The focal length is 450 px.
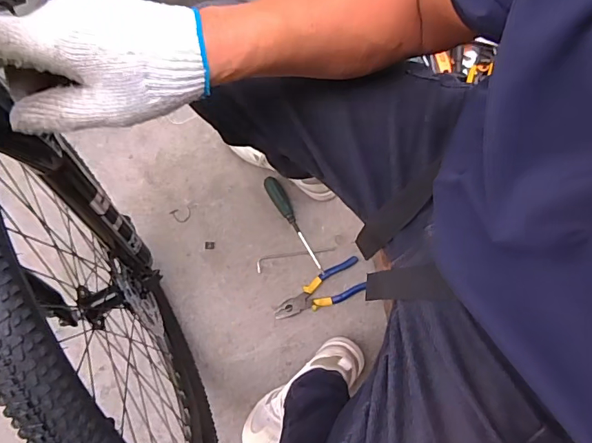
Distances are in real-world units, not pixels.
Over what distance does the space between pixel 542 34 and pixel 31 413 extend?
40.7cm

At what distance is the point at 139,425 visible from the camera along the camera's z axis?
21.07 inches

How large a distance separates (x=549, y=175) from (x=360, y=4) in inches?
8.08

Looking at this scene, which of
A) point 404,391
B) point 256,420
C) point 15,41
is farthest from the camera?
point 256,420

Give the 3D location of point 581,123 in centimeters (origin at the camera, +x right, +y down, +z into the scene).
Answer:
(15.3, -5.2, 24.0)

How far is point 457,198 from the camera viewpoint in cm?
39.4

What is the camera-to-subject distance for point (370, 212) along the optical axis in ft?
1.628

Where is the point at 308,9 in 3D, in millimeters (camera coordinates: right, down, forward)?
(10, -168, 352)

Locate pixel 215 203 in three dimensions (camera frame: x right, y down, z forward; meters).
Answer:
(-0.170, -0.038, 0.942)

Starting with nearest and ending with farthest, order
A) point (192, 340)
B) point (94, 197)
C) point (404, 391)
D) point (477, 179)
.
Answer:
point (477, 179)
point (404, 391)
point (94, 197)
point (192, 340)

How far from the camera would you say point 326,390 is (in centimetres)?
64.4

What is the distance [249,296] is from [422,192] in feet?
1.709

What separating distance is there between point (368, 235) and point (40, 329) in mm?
336

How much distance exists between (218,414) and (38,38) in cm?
74.3

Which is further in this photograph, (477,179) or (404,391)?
(404,391)

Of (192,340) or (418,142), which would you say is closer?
(418,142)

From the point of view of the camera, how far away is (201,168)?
3.149 ft

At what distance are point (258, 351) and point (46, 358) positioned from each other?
575 millimetres

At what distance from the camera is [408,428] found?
1.292ft

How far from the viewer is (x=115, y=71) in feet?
0.933

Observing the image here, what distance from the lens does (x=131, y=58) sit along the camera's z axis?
0.286 meters

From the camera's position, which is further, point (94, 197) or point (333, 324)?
point (333, 324)

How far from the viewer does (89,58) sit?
27.6cm
